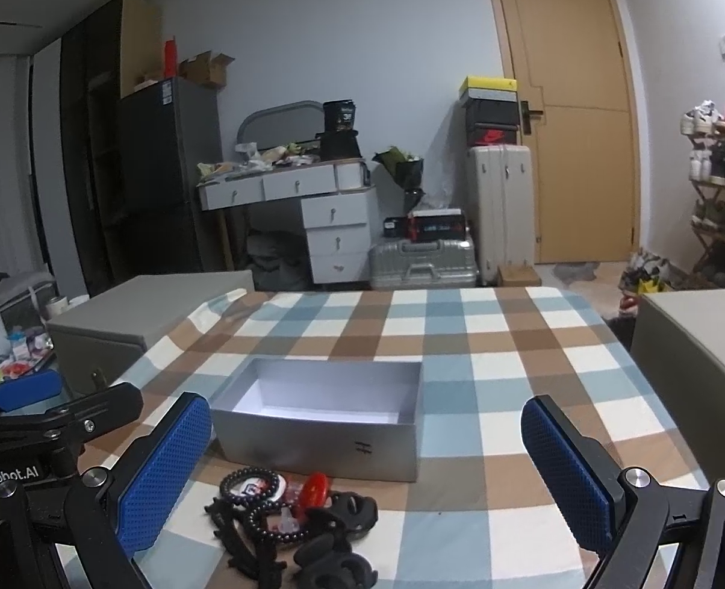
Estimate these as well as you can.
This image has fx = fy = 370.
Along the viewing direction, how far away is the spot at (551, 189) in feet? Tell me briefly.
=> Approximately 6.6 feet.
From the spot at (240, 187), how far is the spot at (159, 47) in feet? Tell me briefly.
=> It comes to 5.2 feet.
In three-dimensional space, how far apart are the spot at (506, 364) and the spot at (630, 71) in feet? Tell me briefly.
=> About 8.1 feet.
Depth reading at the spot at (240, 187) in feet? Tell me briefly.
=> About 6.1 feet from the camera.
